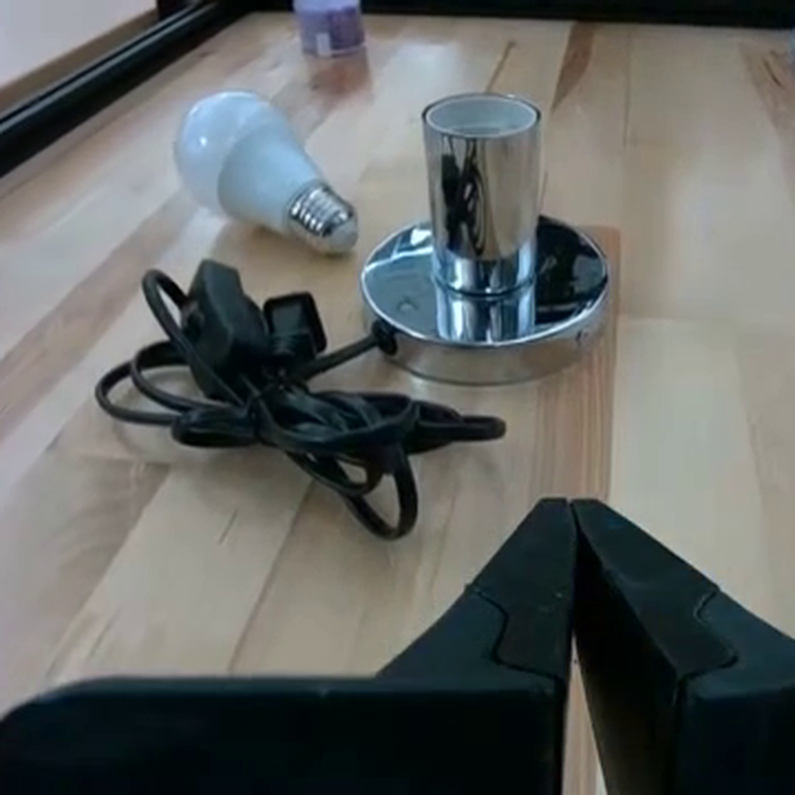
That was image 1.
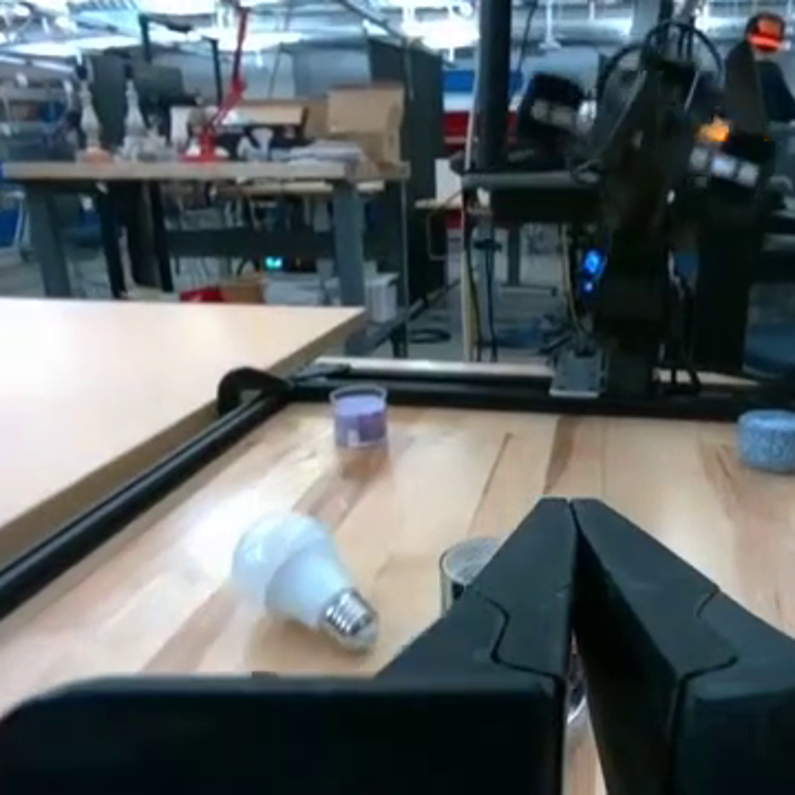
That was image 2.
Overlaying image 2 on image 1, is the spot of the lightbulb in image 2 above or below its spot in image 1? Below
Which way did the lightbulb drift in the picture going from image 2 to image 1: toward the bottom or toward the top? Toward the top
